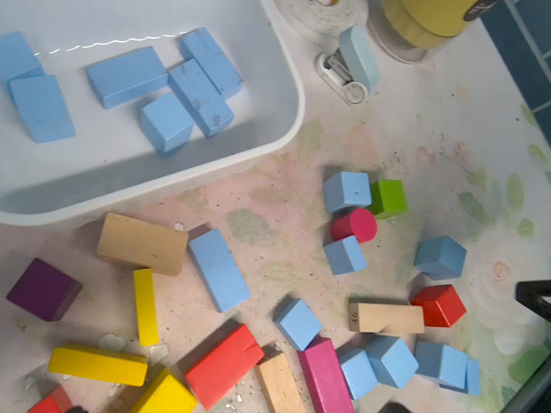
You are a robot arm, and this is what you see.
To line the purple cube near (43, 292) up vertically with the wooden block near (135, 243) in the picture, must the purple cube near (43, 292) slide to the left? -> no
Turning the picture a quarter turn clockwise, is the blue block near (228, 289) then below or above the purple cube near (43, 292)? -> below
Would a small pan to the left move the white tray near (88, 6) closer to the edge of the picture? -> no
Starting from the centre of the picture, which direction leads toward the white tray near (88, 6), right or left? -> left
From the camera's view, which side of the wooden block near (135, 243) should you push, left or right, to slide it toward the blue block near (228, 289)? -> left
